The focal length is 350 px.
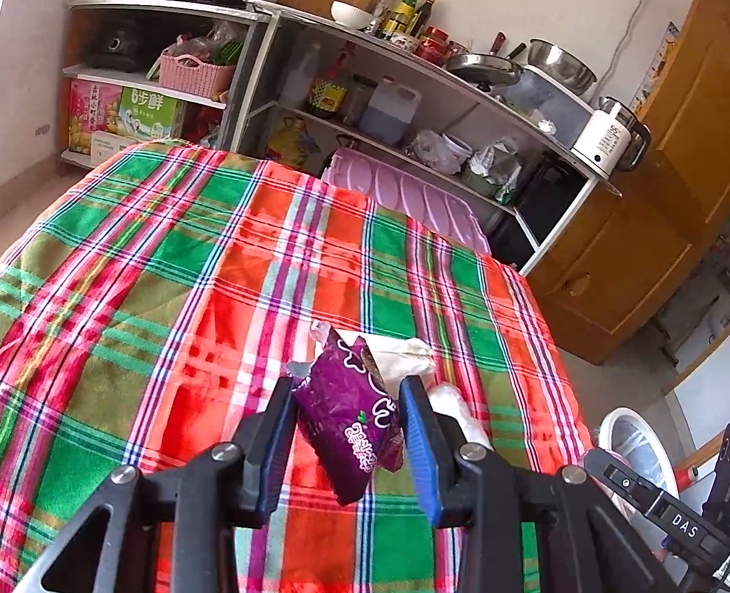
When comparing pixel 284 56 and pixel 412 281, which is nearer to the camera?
pixel 412 281

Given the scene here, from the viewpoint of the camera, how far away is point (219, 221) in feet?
0.972

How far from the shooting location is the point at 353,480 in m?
0.098

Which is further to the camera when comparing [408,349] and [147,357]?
[408,349]

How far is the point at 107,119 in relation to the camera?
80.5 centimetres

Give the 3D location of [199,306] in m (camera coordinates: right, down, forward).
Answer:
(-0.115, 0.007, 0.223)

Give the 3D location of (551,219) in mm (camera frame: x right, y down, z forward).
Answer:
(660, -269, 1077)

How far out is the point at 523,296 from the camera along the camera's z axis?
0.450 metres

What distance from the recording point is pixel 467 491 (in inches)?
2.62

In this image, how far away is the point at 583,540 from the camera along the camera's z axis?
0.144 feet

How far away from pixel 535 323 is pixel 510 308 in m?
0.048

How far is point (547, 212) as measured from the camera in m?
1.110

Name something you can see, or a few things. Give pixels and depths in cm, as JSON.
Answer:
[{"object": "plaid tablecloth", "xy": [127, 275], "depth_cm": 21.0}, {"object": "purple snack wrapper", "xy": [352, 416], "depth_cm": 10.5}, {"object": "pink bin lid", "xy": [408, 196], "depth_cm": 101.7}]

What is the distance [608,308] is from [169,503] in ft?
5.511

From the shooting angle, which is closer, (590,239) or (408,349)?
(408,349)

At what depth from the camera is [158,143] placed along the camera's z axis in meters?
0.339

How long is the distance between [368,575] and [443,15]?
1409 millimetres

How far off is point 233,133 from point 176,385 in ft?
2.875
